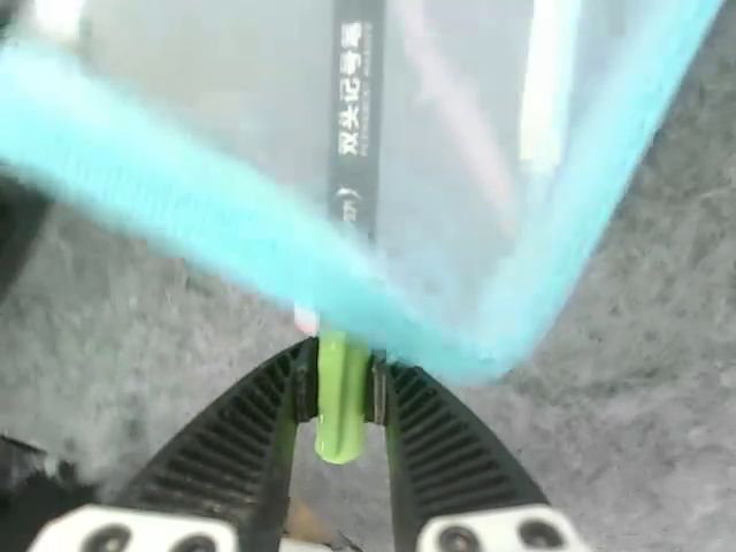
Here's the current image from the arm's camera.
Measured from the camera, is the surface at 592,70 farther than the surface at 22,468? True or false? False.
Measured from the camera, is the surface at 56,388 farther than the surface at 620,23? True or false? True.
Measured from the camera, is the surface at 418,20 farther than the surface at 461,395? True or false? False.
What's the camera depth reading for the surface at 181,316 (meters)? 0.227 m.
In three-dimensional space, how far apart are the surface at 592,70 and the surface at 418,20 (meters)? 0.063 m.
